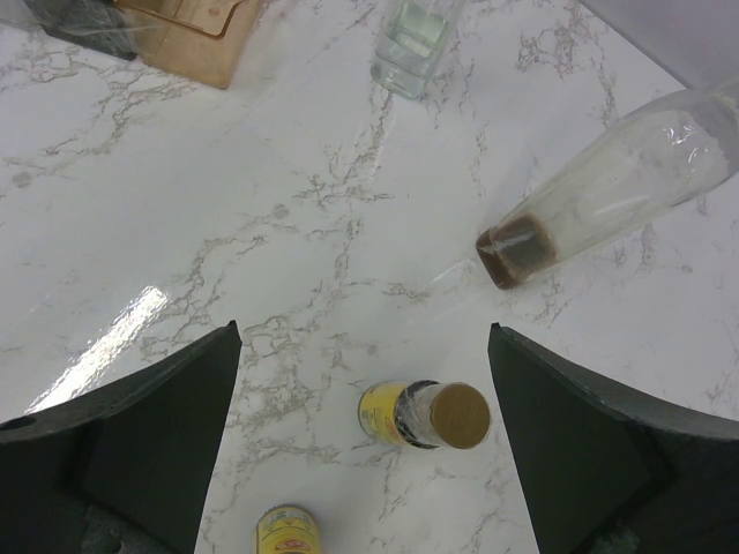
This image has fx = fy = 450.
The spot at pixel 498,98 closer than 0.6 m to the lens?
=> yes
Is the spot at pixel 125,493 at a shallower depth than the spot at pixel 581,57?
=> yes
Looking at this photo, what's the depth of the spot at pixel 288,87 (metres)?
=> 0.404
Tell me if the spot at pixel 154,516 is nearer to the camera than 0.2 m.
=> yes
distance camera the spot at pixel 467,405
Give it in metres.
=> 0.202
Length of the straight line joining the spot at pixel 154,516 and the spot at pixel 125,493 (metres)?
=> 0.015
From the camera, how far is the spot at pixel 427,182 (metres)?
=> 0.405
